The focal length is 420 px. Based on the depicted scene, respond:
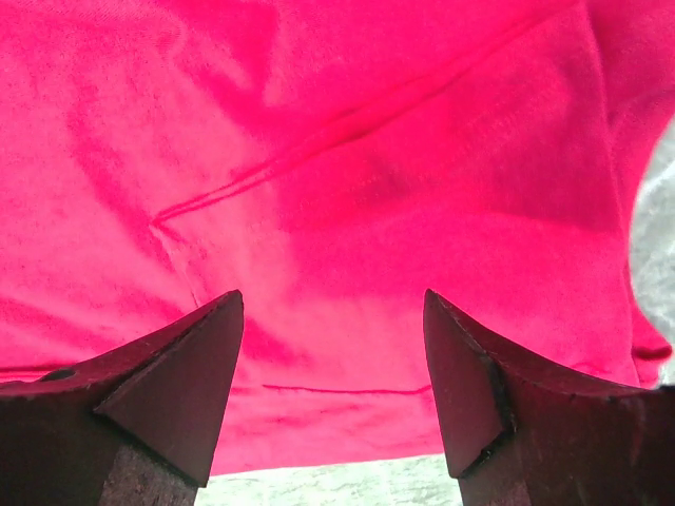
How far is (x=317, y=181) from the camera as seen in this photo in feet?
0.571

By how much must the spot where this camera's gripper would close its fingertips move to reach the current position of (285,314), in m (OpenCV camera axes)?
(-0.026, 0.014, 0.062)

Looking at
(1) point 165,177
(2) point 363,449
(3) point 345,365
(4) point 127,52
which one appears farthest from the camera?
(2) point 363,449

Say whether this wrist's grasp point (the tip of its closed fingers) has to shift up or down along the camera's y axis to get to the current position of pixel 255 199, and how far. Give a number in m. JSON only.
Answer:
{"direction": "up", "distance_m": 0.040}

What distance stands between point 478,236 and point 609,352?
0.110m

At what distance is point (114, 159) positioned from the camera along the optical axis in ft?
0.561

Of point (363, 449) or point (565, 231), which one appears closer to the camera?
point (565, 231)

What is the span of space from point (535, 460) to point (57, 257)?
0.709 feet

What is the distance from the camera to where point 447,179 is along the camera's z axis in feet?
0.576

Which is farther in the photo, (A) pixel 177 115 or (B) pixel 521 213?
(B) pixel 521 213

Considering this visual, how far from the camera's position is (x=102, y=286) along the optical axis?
0.670ft

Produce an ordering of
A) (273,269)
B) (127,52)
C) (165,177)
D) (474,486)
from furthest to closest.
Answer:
(273,269), (165,177), (127,52), (474,486)

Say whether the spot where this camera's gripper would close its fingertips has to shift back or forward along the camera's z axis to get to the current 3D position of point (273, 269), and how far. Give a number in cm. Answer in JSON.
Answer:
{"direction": "forward", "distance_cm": 4.8}

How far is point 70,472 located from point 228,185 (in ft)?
0.430

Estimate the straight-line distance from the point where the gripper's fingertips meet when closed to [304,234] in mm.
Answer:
47

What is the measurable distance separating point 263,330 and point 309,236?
0.062 m

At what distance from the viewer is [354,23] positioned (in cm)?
14.5

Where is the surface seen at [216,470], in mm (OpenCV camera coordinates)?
(-87, 148, 277)

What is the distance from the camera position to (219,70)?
153 mm

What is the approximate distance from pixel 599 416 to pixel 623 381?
23.3 centimetres

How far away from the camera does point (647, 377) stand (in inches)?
9.11

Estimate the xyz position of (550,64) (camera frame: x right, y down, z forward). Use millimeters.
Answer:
(76, -70, 154)

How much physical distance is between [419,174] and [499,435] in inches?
4.72

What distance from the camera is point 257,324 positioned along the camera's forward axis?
0.703 ft

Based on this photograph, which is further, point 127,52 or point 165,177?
point 165,177

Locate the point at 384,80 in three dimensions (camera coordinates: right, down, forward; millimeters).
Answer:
(15, -64, 156)

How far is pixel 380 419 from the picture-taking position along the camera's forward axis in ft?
0.814
